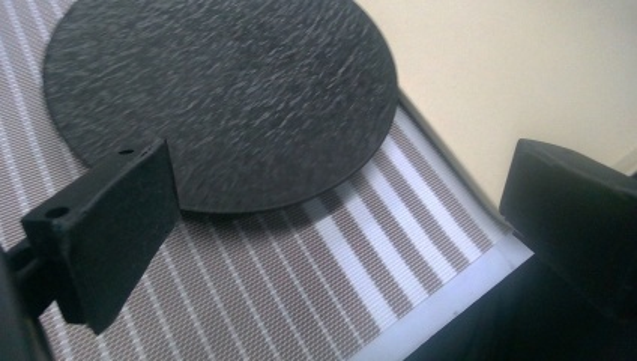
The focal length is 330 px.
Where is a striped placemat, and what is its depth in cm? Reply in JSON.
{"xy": [284, 285], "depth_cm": 17.0}
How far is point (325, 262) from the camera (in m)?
0.178
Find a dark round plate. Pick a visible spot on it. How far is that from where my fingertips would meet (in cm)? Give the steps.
Where the fingertips would meet: at (333, 166), depth ≈ 10.8 cm
Dark round plate: at (251, 78), depth ≈ 21.2 cm
Ahead = object depth − fingertip depth = 21.2 − 10.8 = 10.4 cm
Right of the fingertips ≈ -4.8 cm
Down from the fingertips ≈ -6.2 cm
Distance = √(ahead² + right² + down²) = √(10.4² + (-4.8)² + (-6.2)²) = 13.0 cm
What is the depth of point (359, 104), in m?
0.207
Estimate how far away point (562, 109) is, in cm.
25.9
